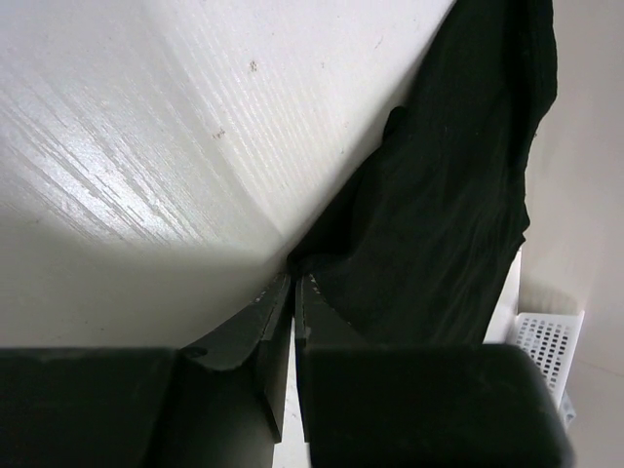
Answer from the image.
Input: Which one is closer up, pixel 90,155 or pixel 102,423? Answer in a sentence.
Output: Of pixel 90,155 and pixel 102,423, nearest the camera position is pixel 102,423.
Input: Which one is closer up, pixel 110,21 or pixel 600,288? Answer in a sentence.
Output: Of pixel 110,21 and pixel 600,288, nearest the camera position is pixel 110,21.
Input: Which one is closer up, pixel 493,156 or pixel 381,94? Answer in a sentence.
Output: Of pixel 493,156 and pixel 381,94, nearest the camera position is pixel 381,94.
Input: If I'm looking through this camera, how far away is pixel 243,423? Answer in a sentence.
Output: Pixel 243,423 lies at roughly 61 mm from the camera.
Input: Distance of pixel 90,155 relative to pixel 110,21? Answer in a sentence.
Output: The actual distance between pixel 110,21 and pixel 90,155 is close to 31 mm.
Input: Work out how far pixel 600,288 is from pixel 243,423. Answer in a sentence.
Output: The estimated distance from pixel 243,423 to pixel 600,288 is 785 mm.
Input: How far is it from pixel 381,94 over to pixel 102,423? Answer in a sentence.
Output: Measured in 3D, the distance from pixel 381,94 to pixel 102,423 is 183 mm.
